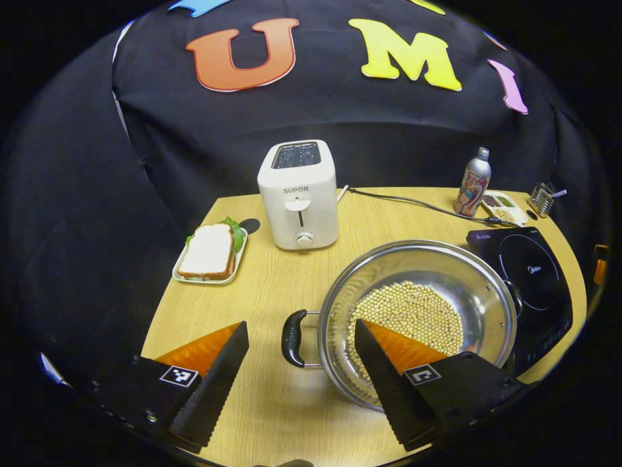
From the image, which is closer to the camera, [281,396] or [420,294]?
[281,396]

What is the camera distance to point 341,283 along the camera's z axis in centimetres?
23.8

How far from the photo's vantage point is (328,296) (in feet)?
0.750

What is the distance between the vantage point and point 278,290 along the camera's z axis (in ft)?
1.038

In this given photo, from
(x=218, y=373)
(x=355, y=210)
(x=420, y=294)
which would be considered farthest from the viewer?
(x=355, y=210)

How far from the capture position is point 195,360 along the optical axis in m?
0.080

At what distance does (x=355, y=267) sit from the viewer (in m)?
0.252

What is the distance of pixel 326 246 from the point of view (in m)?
0.384

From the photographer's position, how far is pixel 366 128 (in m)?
0.566

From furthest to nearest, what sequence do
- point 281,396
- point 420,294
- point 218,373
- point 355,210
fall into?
point 355,210 → point 420,294 → point 281,396 → point 218,373

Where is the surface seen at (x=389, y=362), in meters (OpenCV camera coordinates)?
(0.041, 0.075, 0.084)

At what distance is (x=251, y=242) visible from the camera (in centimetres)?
40.8

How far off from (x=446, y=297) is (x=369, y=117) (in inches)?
23.08

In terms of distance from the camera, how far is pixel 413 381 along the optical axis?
0.192ft

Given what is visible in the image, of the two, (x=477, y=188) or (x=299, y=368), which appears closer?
(x=299, y=368)

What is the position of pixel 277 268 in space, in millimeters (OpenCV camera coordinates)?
(-57, 68, 353)

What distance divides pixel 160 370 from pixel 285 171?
1.017ft

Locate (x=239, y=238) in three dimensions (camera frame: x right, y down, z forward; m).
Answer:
(-0.136, 0.010, 0.387)

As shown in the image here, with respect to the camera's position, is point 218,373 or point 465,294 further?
point 465,294

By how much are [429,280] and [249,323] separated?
0.281 metres

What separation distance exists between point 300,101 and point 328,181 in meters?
0.426

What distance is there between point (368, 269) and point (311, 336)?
0.427 feet

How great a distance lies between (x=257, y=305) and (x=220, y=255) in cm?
11.7
